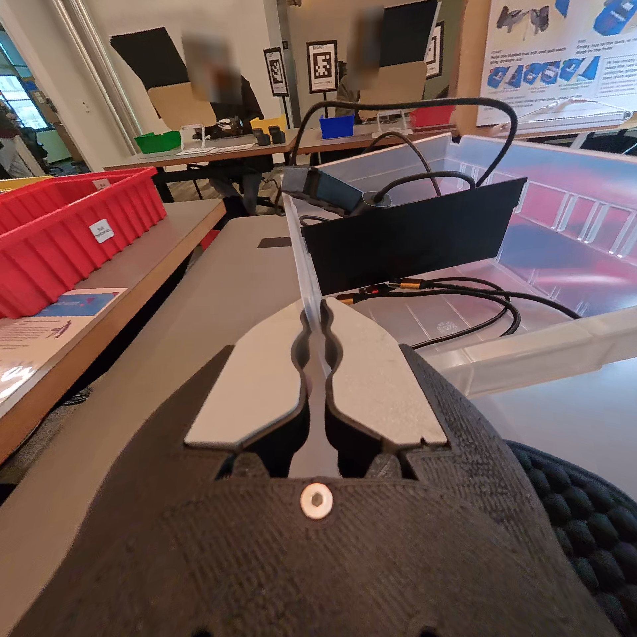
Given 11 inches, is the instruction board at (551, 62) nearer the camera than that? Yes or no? no
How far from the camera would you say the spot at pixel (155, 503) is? 2.1 inches
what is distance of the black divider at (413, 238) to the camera 9.1 inches
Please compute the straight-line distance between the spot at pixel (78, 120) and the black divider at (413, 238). 215.3 inches
